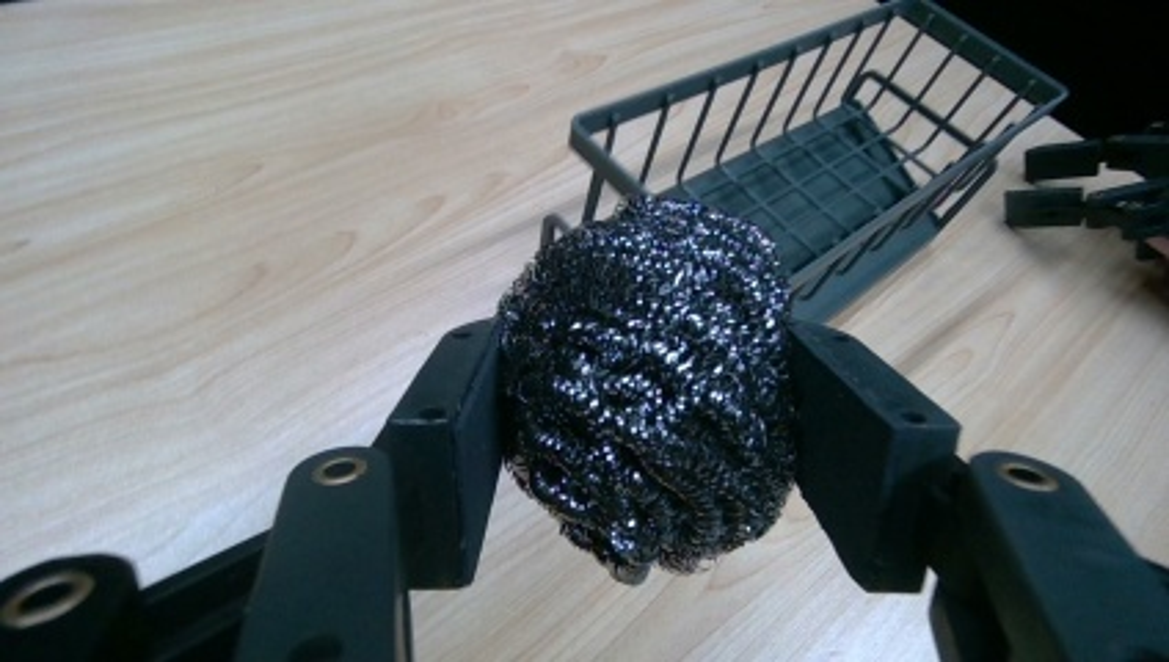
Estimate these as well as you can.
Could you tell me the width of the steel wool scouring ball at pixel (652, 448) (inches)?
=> That'd be about 1.7 in.
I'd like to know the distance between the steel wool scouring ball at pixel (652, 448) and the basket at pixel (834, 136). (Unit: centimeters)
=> 30.0 cm or so.
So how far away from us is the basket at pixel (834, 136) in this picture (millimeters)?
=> 325 mm, roughly.
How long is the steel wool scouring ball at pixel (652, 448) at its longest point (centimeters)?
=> I'd guess 6.2 cm.
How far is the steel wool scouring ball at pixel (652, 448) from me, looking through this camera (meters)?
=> Maybe 0.083 m.
